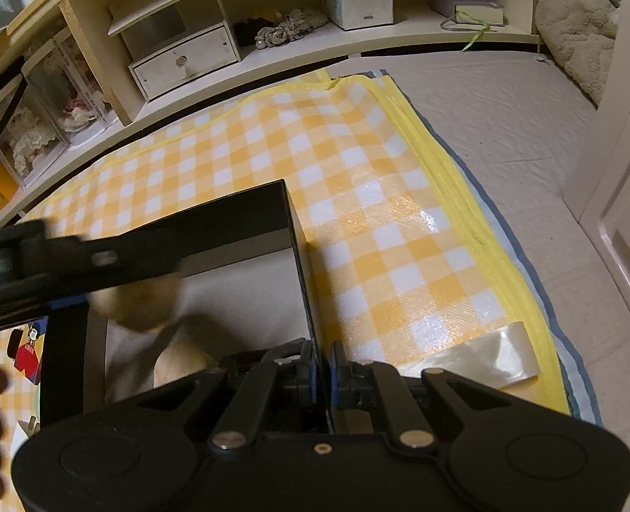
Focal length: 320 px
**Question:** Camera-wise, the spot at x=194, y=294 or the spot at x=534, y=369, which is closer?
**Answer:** The spot at x=534, y=369.

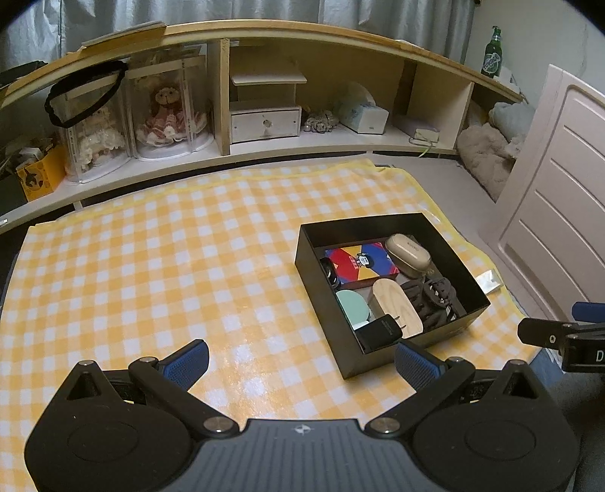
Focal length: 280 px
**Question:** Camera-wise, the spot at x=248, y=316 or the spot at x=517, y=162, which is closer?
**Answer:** The spot at x=248, y=316.

